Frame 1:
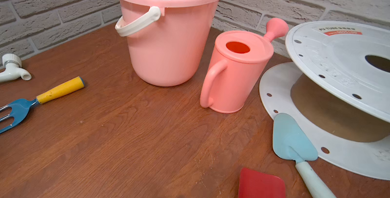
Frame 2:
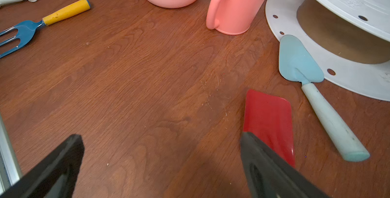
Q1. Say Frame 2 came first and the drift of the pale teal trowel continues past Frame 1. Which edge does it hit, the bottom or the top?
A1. the bottom

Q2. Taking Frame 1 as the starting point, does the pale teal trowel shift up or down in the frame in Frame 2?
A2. up

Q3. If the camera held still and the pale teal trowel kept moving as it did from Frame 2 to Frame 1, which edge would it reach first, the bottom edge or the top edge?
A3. the bottom edge

